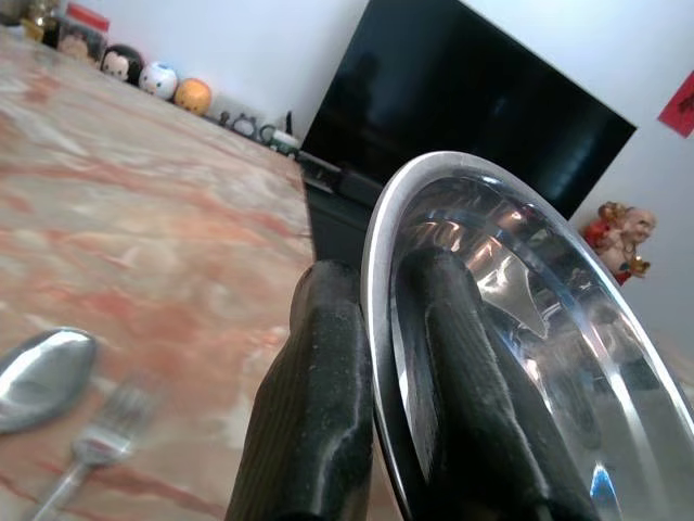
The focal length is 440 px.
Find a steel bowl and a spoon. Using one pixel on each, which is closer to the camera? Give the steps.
Steel bowl: at (521, 327), depth ≈ 17.4 cm
Spoon: at (38, 375), depth ≈ 21.4 cm
Depths: 17.4 < 21.4
Answer: steel bowl
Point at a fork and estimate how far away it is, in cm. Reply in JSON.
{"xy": [92, 445], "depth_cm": 21.2}
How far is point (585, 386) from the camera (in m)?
0.171
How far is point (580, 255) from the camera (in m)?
0.170
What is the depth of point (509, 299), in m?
0.173
